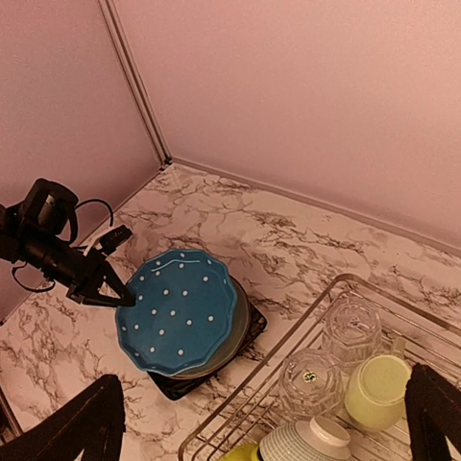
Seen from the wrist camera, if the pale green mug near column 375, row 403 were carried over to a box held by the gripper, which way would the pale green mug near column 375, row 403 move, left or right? left
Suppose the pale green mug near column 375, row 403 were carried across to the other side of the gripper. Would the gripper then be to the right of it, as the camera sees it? yes
